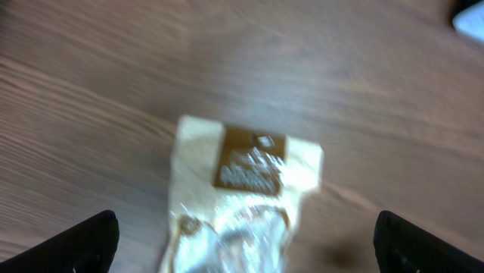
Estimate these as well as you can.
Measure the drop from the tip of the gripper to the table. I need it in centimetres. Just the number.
17.0
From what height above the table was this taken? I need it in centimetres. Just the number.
26.0
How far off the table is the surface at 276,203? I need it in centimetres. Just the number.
2.3
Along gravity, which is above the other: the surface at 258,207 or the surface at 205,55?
surface at 258,207
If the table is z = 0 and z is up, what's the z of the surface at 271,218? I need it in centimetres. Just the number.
2.4
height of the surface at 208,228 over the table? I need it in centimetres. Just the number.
1.7
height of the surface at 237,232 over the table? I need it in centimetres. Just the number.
2.2
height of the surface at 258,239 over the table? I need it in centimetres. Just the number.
2.2
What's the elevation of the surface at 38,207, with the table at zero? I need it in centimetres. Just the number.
0.0
